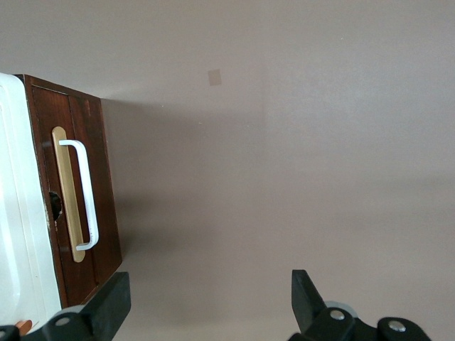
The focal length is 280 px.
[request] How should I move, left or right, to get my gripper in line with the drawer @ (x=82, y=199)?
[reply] In this image, the drawer @ (x=82, y=199) sits on the gripper's left.
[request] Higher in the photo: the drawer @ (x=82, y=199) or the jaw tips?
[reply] In the photo, the drawer @ (x=82, y=199) appears higher than the jaw tips.
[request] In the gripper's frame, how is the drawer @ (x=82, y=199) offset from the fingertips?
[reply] The fingertips will meet the drawer @ (x=82, y=199) after a gripper-frame move of 223 mm left, 35 mm down and 277 mm forward.
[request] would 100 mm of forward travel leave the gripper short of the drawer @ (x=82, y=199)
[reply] yes
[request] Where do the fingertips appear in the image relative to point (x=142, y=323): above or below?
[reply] In the image, the fingertips are above point (x=142, y=323).
